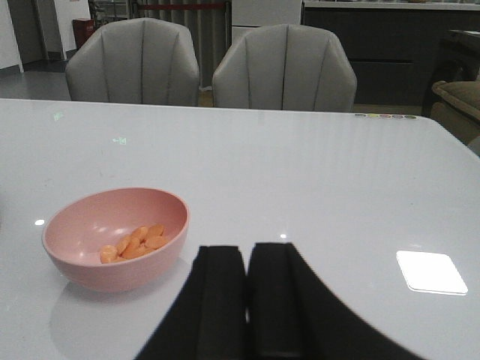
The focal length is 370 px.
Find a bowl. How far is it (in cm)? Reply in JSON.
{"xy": [97, 220], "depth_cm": 39.6}
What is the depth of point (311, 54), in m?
1.267
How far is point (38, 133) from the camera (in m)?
0.735
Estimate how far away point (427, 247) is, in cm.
42.2
